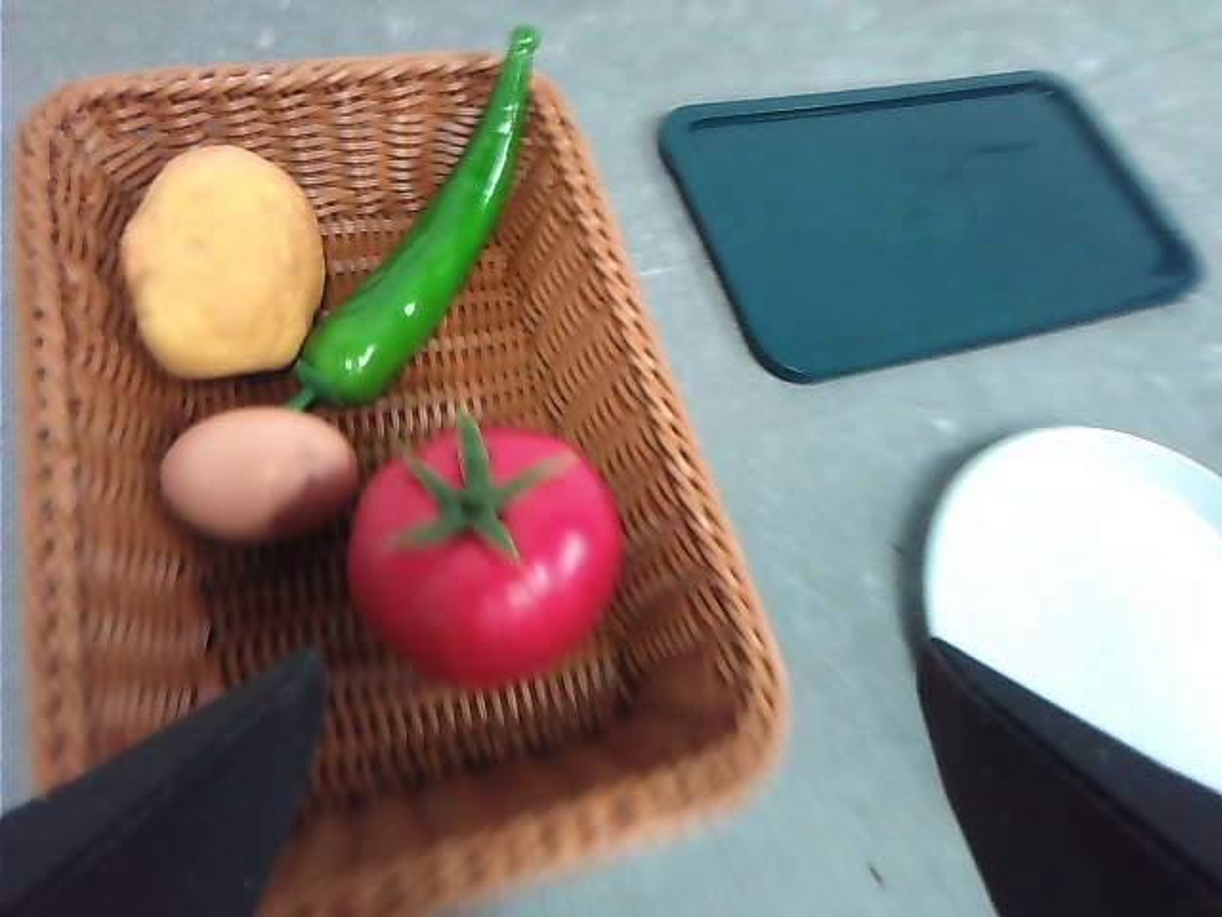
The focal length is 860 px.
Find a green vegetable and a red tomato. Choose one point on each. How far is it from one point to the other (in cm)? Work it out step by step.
Green vegetable: pixel (358, 348), depth ≈ 30.7 cm
Red tomato: pixel (478, 616), depth ≈ 23.8 cm
Difference in the image plane ≈ 9.9 cm
Depth difference = 30.7 − 23.8 = 6.9 cm
Straight-line distance = √(difference in the image plane² + depth difference²) = √(9.9² + 6.9²) = 12.1 cm
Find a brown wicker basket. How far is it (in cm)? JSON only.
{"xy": [451, 793], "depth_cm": 26.6}
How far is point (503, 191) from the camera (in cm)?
34.5
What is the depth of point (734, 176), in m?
0.434
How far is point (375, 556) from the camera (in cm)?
24.6
